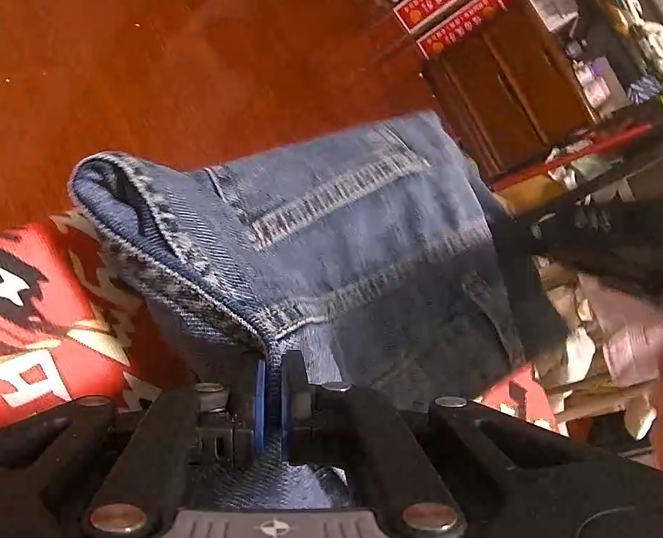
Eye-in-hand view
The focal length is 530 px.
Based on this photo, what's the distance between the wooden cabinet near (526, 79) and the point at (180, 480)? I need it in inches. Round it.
74

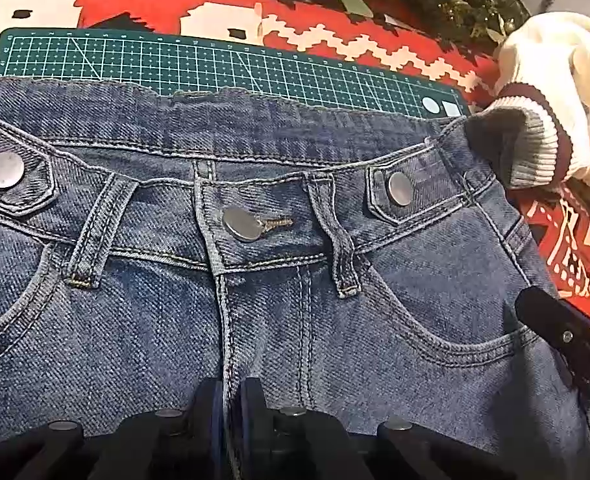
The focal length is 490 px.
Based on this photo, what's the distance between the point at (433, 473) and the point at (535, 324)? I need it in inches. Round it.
7

